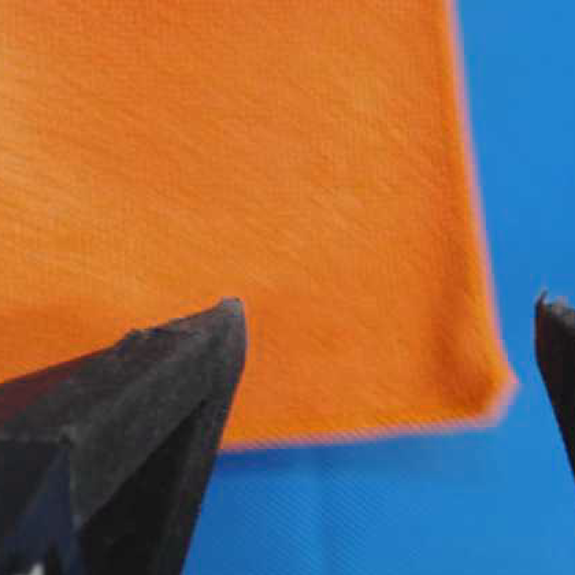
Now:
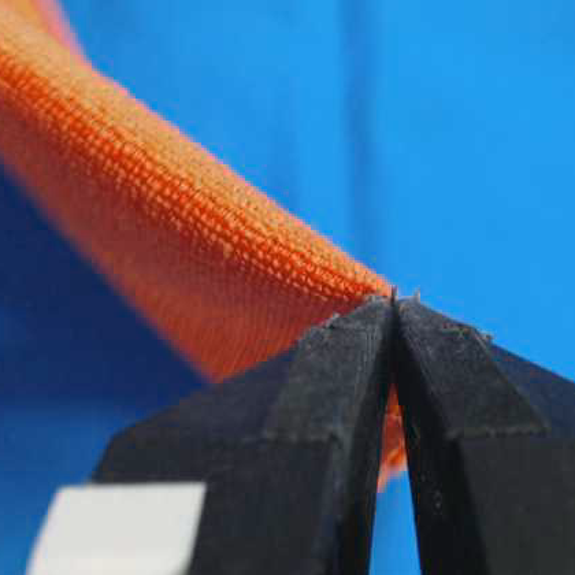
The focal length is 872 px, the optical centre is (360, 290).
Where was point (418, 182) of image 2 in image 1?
out of view
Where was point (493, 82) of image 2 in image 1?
out of view
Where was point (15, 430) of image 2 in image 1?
out of view
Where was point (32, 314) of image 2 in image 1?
out of view
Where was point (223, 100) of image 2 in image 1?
out of view
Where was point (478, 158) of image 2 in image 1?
out of view
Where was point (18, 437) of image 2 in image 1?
out of view
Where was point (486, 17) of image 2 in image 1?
out of view
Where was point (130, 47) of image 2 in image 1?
out of view
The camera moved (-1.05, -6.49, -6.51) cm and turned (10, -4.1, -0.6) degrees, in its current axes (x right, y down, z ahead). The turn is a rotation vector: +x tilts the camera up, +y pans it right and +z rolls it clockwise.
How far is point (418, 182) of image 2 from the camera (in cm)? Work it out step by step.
Same point in image 1: out of view, so can't triangulate
Depth by eye ≈ 33.2 cm
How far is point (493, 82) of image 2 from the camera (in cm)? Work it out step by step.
Same point in image 1: out of view, so can't triangulate
Depth by eye ≈ 35.1 cm
